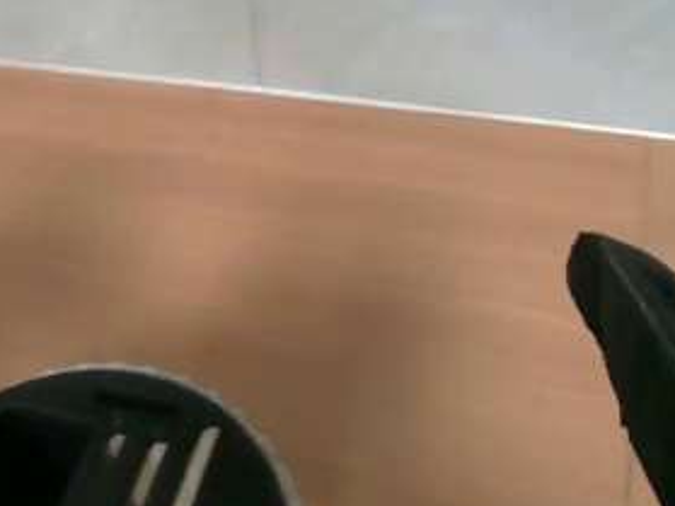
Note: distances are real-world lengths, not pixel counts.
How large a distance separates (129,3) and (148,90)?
8.0cm

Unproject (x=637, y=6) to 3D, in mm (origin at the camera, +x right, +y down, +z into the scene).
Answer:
(202, -170, 588)

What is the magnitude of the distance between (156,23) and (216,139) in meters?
0.124

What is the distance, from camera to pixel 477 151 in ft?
2.113

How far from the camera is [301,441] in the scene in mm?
471

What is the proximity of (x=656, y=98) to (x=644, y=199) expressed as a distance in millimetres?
86

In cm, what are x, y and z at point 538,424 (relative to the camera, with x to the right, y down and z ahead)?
(11.3, 10.0, 48.1)

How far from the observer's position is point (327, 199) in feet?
2.014

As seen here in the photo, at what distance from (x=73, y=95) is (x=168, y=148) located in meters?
0.133

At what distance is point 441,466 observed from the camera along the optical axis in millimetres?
464

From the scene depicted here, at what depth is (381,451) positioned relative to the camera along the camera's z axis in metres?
0.469

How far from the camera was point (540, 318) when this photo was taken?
531 millimetres

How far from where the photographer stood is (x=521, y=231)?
1.912 feet

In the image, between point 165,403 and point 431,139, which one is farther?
point 431,139

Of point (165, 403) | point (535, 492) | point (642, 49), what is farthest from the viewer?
point (642, 49)

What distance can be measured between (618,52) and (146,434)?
1.615 feet

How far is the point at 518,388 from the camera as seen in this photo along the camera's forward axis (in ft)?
1.631

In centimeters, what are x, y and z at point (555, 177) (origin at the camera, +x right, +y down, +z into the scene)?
(15.6, -5.5, 61.9)

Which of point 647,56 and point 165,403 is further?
point 647,56

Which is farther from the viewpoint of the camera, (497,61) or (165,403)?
(497,61)

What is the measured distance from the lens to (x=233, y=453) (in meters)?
0.248

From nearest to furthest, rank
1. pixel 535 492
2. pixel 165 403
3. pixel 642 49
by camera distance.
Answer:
pixel 165 403
pixel 535 492
pixel 642 49

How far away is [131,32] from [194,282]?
10.90 inches
